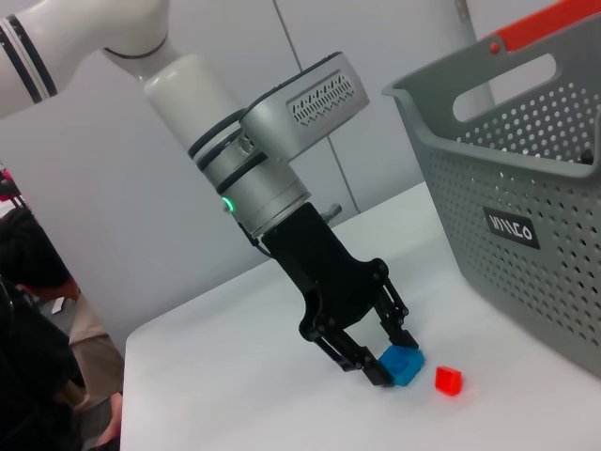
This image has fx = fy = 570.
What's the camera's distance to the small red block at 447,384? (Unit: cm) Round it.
42 cm
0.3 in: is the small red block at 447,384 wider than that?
yes
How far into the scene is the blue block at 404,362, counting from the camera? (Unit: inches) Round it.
18 in
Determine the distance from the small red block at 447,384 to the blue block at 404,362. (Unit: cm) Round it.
5 cm
